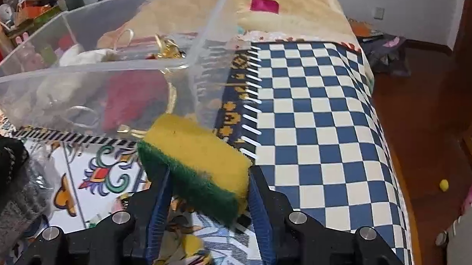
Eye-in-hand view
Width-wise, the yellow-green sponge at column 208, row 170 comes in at 3.8cm.
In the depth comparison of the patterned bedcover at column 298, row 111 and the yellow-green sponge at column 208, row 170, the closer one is the yellow-green sponge.
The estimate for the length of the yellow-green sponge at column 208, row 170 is 6.1cm.
